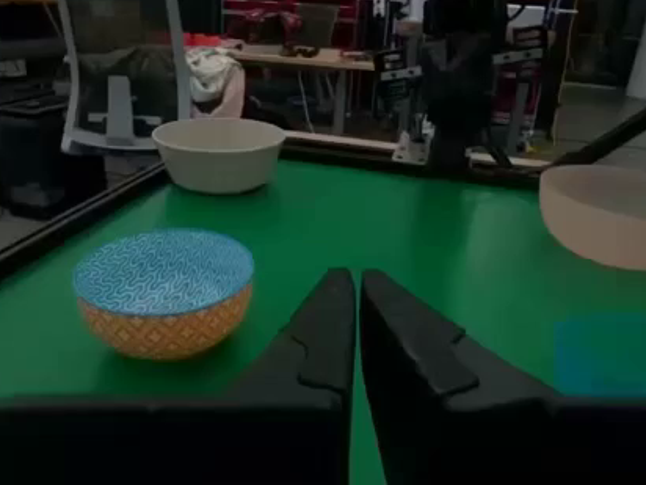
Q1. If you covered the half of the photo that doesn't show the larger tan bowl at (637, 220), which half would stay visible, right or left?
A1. right

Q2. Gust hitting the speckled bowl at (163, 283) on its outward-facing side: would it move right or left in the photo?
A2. right

